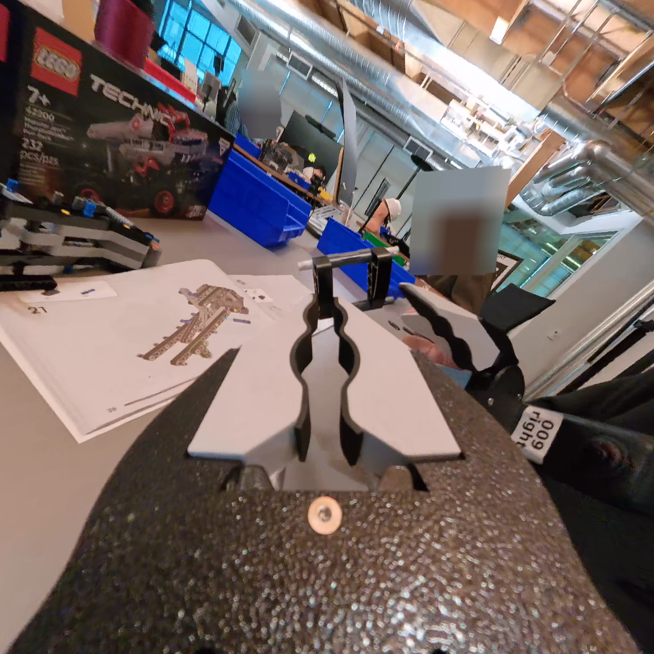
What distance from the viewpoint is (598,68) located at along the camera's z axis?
2940 mm

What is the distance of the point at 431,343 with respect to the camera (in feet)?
0.751

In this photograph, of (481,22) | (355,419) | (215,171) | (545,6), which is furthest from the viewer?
(481,22)

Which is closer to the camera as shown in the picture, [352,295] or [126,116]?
[126,116]

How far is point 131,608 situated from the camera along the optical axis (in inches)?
1.57

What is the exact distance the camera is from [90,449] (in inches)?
5.20

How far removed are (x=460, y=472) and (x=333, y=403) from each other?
216 mm

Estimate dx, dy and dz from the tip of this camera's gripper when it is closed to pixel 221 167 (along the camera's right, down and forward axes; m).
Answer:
(-0.163, -0.232, 0.270)

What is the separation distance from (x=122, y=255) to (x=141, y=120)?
151 mm

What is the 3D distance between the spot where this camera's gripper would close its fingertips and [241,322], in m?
0.131

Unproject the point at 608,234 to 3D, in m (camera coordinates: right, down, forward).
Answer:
(3.613, -1.188, 3.526)

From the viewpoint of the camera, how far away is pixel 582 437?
0.181 metres

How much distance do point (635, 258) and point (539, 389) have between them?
179.1 cm

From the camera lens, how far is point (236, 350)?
0.096 m

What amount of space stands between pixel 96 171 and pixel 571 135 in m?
4.193

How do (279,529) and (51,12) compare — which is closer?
(279,529)

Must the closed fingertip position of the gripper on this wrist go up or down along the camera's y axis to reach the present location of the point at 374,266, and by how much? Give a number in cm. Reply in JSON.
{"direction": "up", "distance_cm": 1.8}

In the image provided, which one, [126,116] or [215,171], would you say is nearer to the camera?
[126,116]

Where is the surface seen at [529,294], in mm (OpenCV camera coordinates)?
(939, -151, 1274)

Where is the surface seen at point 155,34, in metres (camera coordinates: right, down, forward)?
(-2.216, -3.778, 3.545)

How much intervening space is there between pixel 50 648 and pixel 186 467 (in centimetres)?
2.8

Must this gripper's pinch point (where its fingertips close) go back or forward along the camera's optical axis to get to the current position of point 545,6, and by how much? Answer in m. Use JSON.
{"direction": "forward", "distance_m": 2.609}

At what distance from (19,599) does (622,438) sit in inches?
11.27

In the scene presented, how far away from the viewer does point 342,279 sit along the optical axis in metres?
0.730

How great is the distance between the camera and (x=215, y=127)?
1.193 ft

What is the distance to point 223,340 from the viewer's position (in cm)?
23.3

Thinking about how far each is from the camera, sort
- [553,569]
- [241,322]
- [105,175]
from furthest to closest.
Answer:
[105,175] > [241,322] > [553,569]
